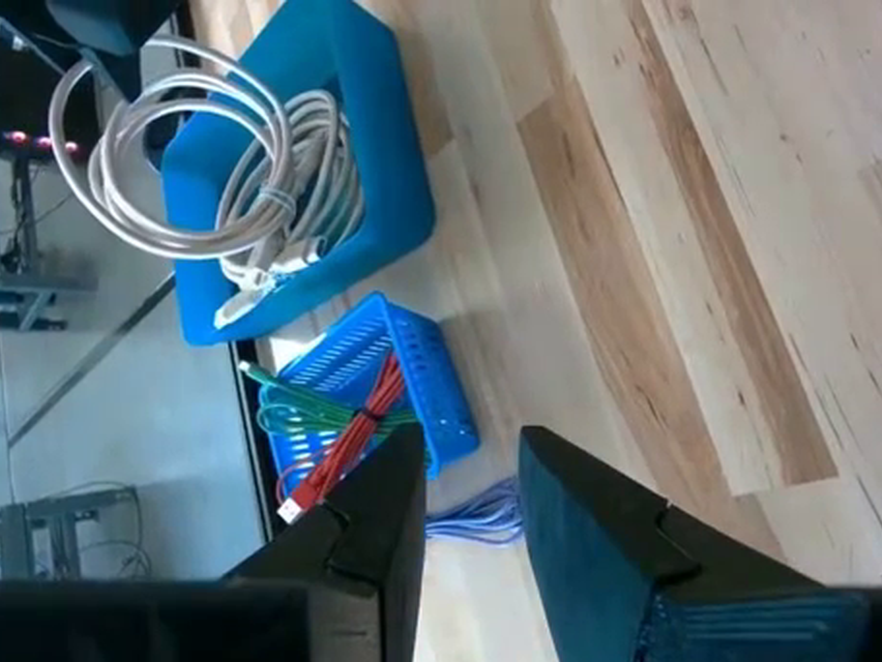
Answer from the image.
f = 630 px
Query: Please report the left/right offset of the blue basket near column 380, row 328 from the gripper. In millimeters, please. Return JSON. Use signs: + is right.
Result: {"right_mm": -31}
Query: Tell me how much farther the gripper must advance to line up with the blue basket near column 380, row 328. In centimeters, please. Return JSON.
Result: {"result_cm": 27.5}
